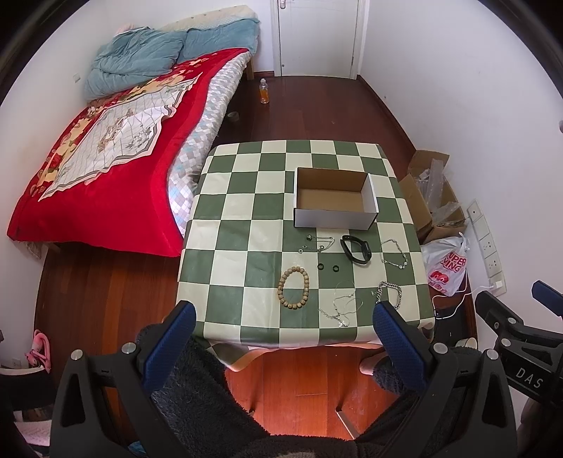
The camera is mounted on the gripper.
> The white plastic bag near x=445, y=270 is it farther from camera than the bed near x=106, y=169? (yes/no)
yes
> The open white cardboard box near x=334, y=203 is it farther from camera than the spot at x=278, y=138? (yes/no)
no
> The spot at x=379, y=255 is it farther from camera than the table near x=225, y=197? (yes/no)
no
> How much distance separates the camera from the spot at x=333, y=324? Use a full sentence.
The distance between the lens and the spot at x=333, y=324 is 39.6 centimeters.
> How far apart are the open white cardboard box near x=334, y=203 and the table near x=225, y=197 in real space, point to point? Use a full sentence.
The estimated distance from the table near x=225, y=197 to the open white cardboard box near x=334, y=203 is 28.3 centimeters.
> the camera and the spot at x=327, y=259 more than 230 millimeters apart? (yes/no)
yes
